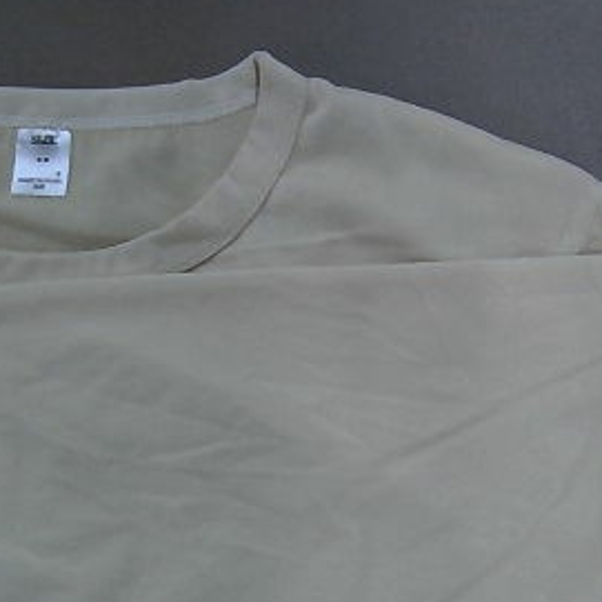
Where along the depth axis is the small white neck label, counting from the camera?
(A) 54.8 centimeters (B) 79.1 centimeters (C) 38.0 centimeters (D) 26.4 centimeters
C
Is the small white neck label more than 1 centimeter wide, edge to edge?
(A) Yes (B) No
A
